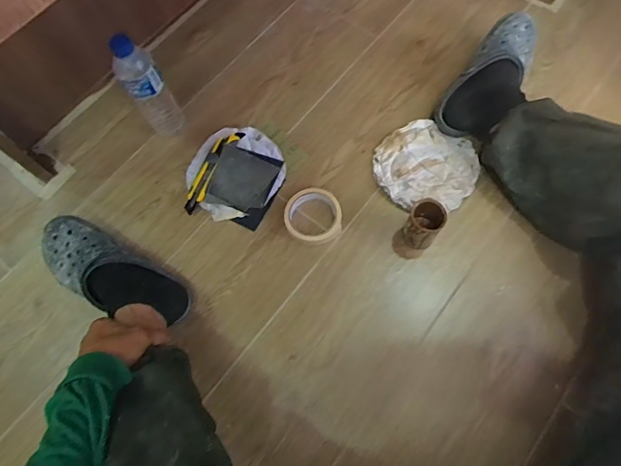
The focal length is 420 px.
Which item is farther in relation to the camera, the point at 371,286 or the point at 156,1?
the point at 156,1

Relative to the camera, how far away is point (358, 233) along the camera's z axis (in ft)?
2.304

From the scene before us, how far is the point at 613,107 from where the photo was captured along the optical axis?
2.467ft

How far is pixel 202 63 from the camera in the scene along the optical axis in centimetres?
93.5

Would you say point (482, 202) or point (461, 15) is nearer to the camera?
point (482, 202)

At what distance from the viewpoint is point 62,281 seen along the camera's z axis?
2.106 feet

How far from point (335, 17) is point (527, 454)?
2.815ft

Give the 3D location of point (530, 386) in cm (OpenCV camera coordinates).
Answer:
(32.0, 22.3, 60.4)

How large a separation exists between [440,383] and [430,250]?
0.207 m

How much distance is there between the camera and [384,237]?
0.700 metres

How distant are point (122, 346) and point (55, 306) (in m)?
0.303

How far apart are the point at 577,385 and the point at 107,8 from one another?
3.459 ft

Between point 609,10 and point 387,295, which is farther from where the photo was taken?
point 609,10

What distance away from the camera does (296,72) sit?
84.1cm

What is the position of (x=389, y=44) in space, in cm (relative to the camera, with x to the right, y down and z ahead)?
(16.2, -38.8, 85.7)

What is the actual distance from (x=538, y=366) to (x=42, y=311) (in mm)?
769

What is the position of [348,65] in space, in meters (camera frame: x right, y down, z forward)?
(0.077, -0.343, 0.851)

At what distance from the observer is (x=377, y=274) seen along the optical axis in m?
0.669

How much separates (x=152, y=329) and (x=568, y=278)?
2.068 ft

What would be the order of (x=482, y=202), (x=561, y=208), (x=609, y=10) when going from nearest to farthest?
(x=561, y=208) → (x=482, y=202) → (x=609, y=10)

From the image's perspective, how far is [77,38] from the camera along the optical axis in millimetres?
810

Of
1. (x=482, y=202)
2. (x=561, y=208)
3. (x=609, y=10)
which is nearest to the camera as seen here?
(x=561, y=208)

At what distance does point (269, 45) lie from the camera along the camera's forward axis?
85.0cm
